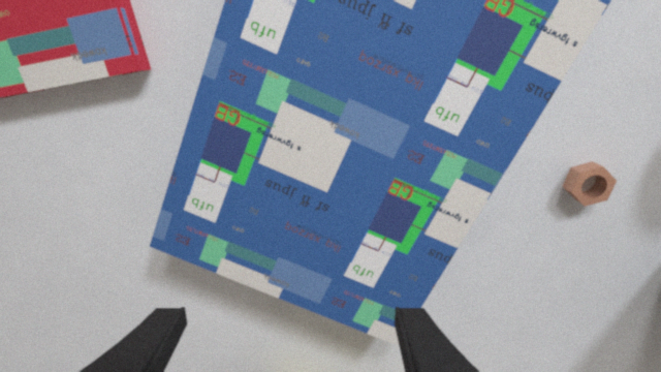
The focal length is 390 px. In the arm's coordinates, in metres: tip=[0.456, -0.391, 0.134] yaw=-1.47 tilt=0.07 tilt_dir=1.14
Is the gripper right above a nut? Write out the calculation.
Nut: pixel (598, 187)
Where the gripper would land: (315, 213)
Offset right in the image ≈ 0.124 m
Offset up in the image ≈ 0.007 m
Image right, in the arm's axes = (cos(yaw), sin(yaw)) = (cos(-1.47), sin(-1.47)) = (0.101, -0.995)
Image up, in the arm's axes = (-sin(yaw), cos(yaw)) = (0.995, 0.101)
Move = offset right · image right + offset up · image up = 0.124 · (0.101, -0.995) + 0.007 · (0.995, 0.101) = (0.019, -0.123) m
Goal = tip + move = (0.456, -0.391) + (0.019, -0.123) = (0.475, -0.514) m
Length of the move = √(0.019² + (-0.123)²) = 0.124 m
Lined up (within 0.02 m)? 0.124 ≥ 0.02, so no
